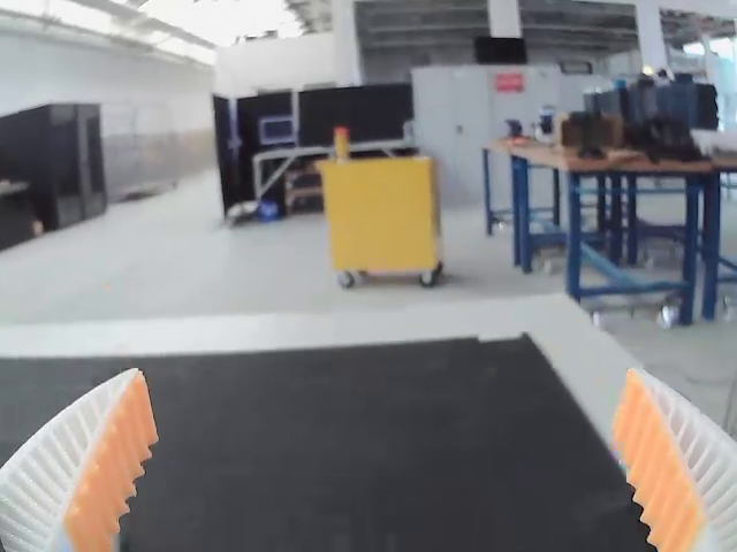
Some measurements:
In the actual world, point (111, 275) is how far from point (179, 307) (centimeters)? around 130.6 centimeters
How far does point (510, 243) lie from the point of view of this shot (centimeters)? around 517.7 centimeters
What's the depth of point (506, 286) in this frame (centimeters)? around 391.7 centimeters
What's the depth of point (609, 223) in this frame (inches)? around 175.8 inches
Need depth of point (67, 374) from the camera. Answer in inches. around 34.0 inches
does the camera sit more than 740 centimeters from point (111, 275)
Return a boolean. false
